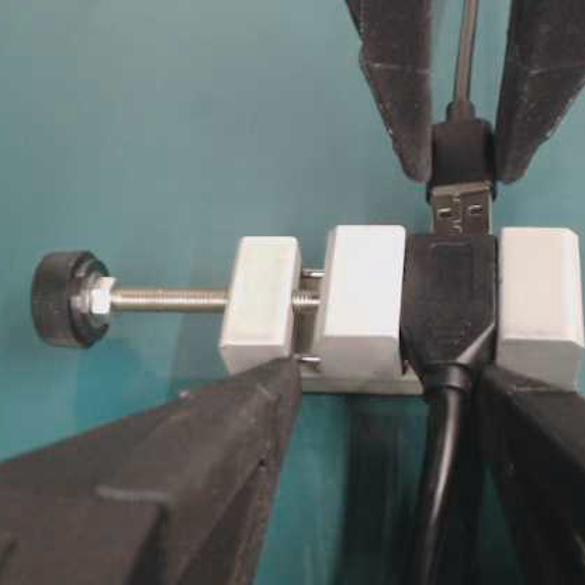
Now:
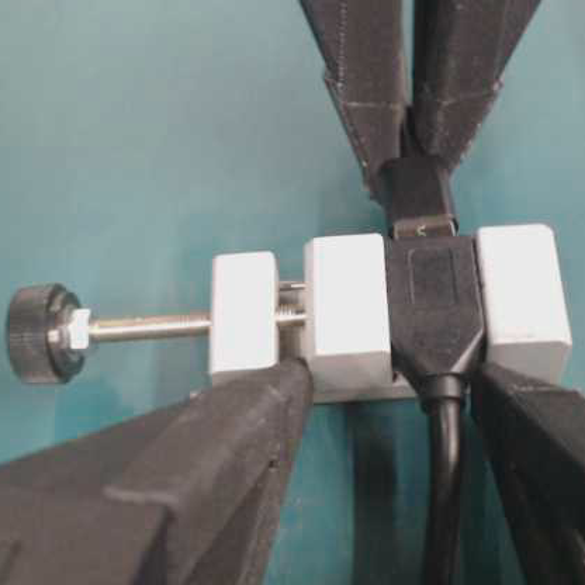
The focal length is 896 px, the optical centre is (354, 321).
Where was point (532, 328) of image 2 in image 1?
moved
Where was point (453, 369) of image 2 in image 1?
moved
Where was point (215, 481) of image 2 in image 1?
on the gripper
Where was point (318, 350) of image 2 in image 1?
moved
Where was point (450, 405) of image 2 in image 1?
moved
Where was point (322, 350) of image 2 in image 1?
moved
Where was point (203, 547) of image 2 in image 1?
on the gripper
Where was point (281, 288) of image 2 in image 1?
moved
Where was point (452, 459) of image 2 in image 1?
moved
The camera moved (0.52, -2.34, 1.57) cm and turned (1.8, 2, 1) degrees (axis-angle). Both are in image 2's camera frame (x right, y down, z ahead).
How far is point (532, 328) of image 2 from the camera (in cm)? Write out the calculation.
In image 1: it moved, so can't triangulate
Depth by eye: about 14.9 cm
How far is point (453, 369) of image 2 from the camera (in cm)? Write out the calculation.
In image 1: it moved, so can't triangulate
Depth by eye: about 14.4 cm
